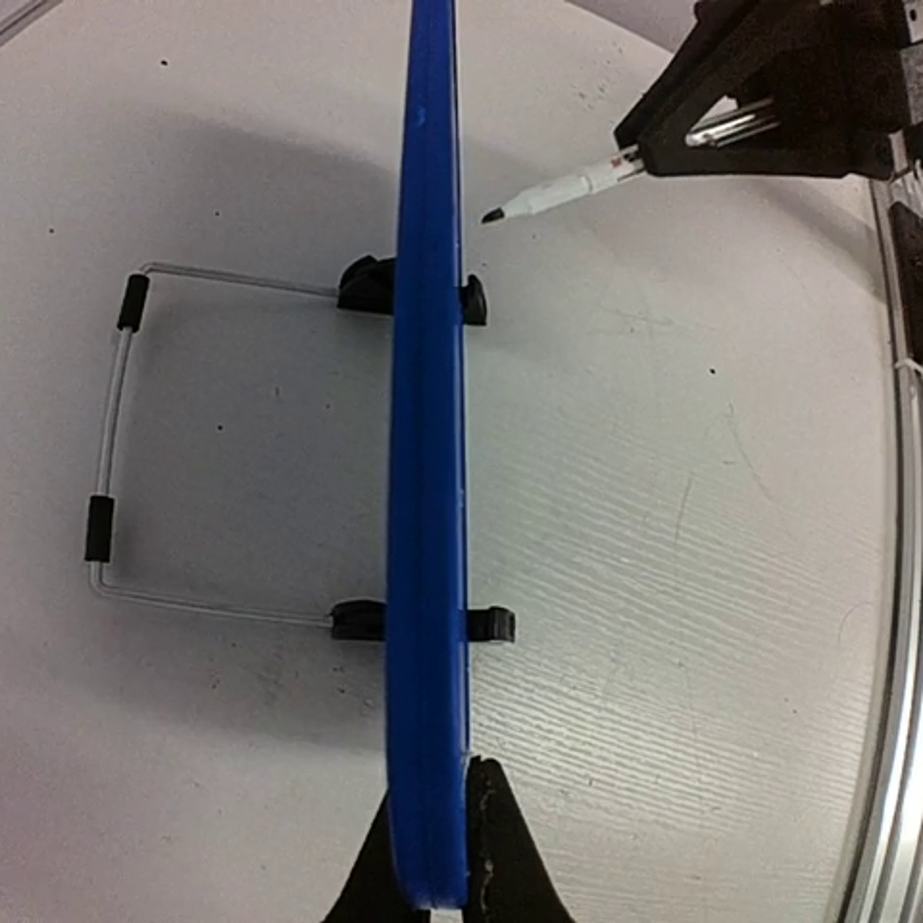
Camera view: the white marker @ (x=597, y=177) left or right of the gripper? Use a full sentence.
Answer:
Measured against the claw, the white marker @ (x=597, y=177) lies right.
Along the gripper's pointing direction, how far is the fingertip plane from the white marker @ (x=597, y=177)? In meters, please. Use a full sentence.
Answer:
The approach depth from the fingertips to the white marker @ (x=597, y=177) is about 0.145 metres.
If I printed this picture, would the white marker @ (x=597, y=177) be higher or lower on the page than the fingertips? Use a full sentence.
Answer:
In the picture, the white marker @ (x=597, y=177) appears higher than the fingertips.
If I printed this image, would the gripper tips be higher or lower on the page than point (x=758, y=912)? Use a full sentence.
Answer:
The gripper tips are higher in the image.
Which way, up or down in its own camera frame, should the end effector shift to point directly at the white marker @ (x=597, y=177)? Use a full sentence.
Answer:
In the camera picture, the vertical way to aim at the white marker @ (x=597, y=177) is up.
